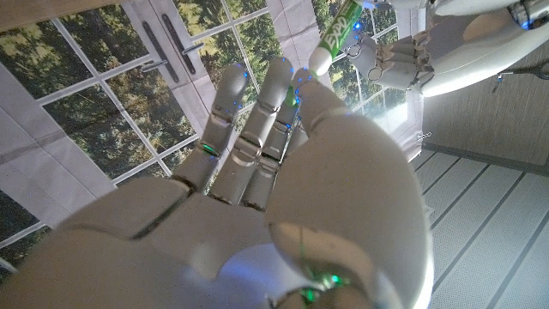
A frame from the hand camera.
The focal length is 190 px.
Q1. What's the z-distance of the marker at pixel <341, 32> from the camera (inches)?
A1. 6.6 inches.

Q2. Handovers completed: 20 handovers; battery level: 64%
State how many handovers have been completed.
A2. 20 handovers

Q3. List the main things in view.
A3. Robot hands, a marker, paned windows or doors with foliage, a slatted surface

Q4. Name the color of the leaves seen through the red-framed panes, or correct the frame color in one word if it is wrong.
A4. White

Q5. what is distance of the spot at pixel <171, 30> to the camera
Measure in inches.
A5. 17.5 inches.

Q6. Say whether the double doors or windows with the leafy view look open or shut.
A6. They look shut.

